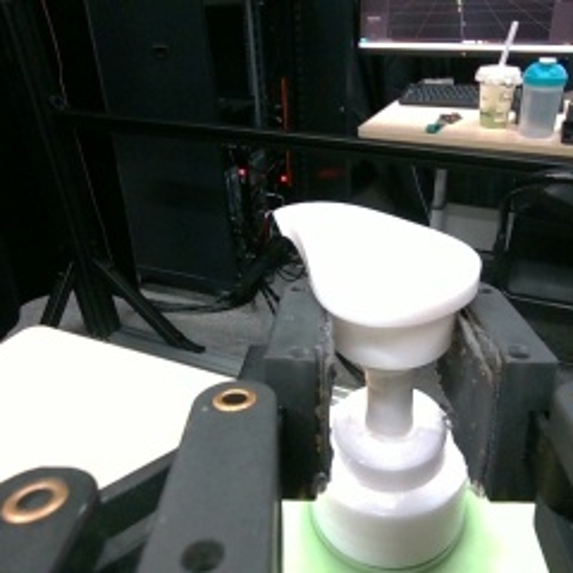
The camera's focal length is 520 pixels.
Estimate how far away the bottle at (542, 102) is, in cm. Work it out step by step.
Real size ~ 15.7 cm
Endpoints: (538, 136), (548, 58)
Size in pixels = sqrt((548 - 538)**2 + (136 - 58)**2) = 79 px
Depth = focal length * real size / size in pixels = 520 * 15.7 / 79 = 103.3 cm
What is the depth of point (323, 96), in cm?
195.2
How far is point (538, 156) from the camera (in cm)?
103.4
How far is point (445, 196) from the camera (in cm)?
166.6
